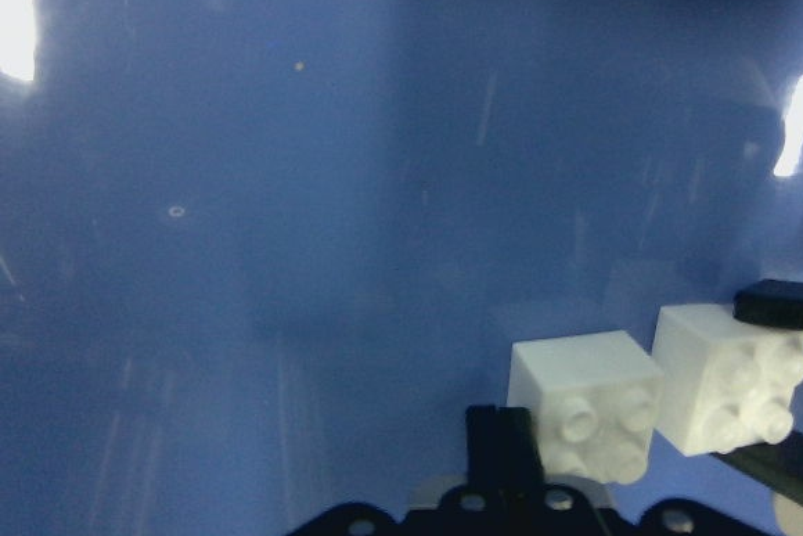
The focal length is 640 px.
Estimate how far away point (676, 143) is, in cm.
15.4
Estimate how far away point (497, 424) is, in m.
0.146
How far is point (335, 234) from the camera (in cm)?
13.9
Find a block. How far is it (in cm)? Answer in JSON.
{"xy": [589, 388], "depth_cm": 14.7}
